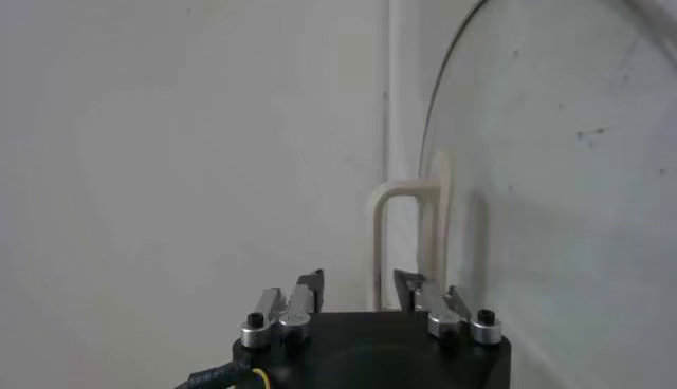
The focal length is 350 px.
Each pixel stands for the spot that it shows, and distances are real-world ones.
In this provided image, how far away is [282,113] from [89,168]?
34.7 centimetres

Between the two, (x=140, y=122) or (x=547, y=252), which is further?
(x=140, y=122)

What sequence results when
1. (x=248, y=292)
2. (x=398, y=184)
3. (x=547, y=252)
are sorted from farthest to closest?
(x=248, y=292)
(x=398, y=184)
(x=547, y=252)

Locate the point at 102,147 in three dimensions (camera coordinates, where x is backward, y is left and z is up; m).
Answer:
(-0.583, 0.406, 0.085)

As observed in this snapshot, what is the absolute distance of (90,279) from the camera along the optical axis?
0.627 metres

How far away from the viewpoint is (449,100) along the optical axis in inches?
10.11

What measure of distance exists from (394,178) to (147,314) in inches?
20.44

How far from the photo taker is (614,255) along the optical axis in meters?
0.112

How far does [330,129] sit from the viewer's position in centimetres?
58.2

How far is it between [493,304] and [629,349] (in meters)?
0.088

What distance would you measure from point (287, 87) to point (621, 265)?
532mm

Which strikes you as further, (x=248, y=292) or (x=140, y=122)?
(x=248, y=292)

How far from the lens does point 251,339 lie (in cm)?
14.8

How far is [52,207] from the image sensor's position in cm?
60.3

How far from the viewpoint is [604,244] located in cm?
11.6

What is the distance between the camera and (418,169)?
361 millimetres

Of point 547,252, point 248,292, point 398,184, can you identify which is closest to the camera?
point 547,252

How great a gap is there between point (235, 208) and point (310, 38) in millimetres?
310

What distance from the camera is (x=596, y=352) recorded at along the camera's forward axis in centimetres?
12.0

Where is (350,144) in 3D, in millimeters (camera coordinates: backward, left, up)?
(-587, -15, 90)

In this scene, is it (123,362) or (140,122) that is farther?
(123,362)

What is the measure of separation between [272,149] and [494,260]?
459mm

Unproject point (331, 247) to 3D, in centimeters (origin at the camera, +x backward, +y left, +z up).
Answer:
(-62.2, 1.8, -8.9)
